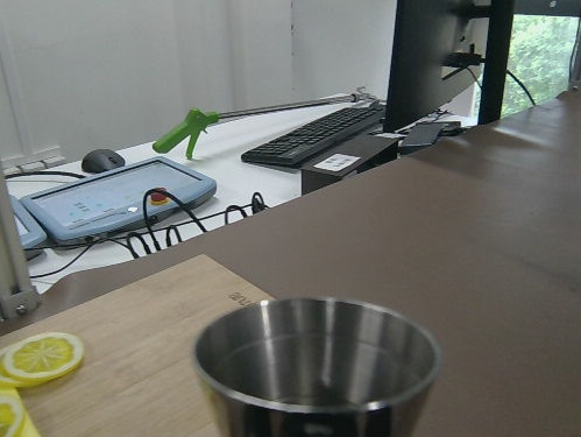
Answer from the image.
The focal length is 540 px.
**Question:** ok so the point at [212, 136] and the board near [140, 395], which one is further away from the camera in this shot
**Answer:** the point at [212, 136]

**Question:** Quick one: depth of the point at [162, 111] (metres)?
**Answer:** about 2.739 metres

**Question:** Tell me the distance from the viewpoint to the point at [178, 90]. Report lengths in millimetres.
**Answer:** about 2779 millimetres

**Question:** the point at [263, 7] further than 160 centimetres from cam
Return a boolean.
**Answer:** true

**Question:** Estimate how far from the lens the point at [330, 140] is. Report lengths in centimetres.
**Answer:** about 120.2 centimetres

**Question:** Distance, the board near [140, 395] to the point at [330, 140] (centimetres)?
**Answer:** about 90.0 centimetres

